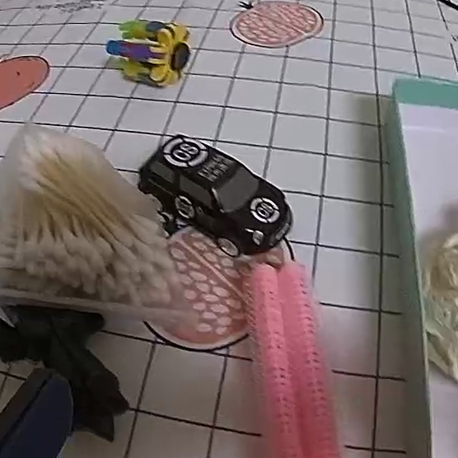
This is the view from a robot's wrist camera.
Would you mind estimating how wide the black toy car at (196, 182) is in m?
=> 0.034 m.
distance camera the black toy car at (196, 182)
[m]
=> 0.209 m.
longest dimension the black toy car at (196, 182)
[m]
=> 0.070 m.
